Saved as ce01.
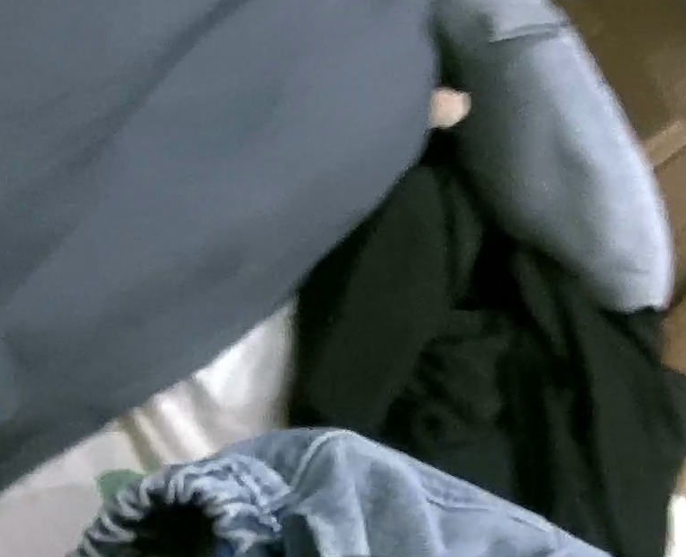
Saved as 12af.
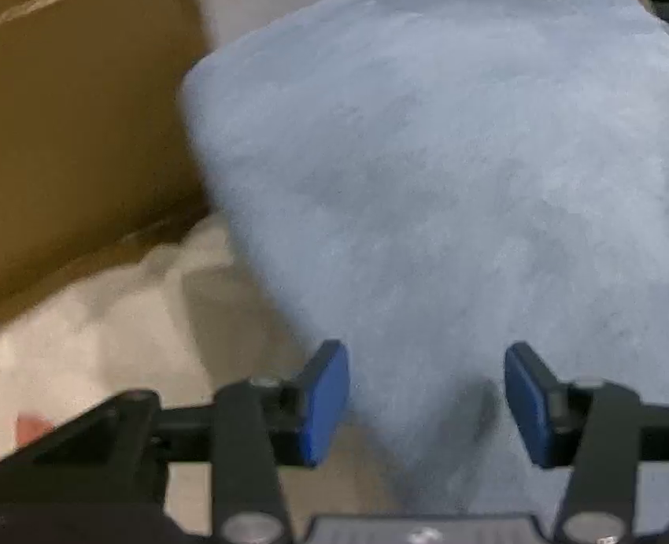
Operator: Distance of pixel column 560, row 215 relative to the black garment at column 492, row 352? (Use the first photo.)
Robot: They're about 7.4 cm apart.
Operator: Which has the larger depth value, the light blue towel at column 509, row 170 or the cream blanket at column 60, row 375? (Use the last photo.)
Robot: The cream blanket, by depth.
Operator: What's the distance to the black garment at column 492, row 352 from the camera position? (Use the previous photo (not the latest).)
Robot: Close to 28.4 cm.
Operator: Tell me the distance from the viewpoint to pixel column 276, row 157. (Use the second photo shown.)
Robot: Roughly 21.5 cm.
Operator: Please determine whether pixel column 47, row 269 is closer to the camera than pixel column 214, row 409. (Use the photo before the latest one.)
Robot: Yes
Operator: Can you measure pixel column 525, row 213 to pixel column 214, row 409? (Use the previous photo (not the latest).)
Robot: ~16.7 cm
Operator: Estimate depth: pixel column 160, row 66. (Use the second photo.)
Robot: Estimated at 28.3 cm.
